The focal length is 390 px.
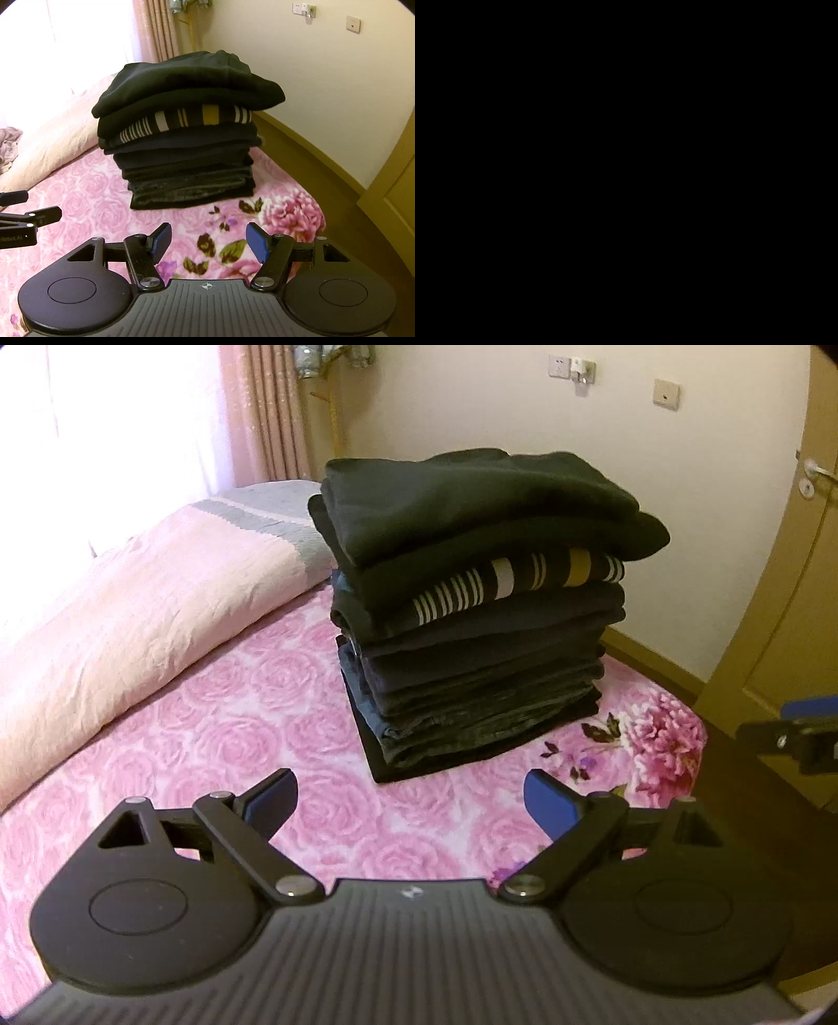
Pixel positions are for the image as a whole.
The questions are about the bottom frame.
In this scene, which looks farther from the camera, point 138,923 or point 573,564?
point 573,564

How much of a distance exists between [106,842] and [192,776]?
43.7 cm

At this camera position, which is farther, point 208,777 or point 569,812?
point 208,777

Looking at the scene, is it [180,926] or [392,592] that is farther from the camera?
[392,592]

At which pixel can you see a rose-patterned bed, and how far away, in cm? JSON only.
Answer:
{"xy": [220, 711], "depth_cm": 51.5}

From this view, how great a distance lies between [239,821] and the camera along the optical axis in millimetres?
83

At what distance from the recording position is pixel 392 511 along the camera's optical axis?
10.73 inches

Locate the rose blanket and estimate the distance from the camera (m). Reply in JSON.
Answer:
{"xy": [220, 742], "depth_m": 0.481}

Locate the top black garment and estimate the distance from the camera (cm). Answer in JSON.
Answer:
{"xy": [471, 496], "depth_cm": 26.8}

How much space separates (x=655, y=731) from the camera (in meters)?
0.452

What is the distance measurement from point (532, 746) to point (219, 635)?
50.5 centimetres

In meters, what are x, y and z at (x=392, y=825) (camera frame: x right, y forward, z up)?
(-0.023, 0.406, -0.148)

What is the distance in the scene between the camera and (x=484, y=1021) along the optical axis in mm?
36

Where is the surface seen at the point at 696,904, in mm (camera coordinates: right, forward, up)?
(51, 49, -39)

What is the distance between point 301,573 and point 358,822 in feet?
1.518

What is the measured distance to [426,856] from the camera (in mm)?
379

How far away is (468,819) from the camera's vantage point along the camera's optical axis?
40.7 centimetres

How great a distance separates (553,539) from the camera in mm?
293

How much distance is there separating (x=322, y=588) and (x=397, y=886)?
0.700 meters

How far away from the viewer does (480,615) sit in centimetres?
32.9
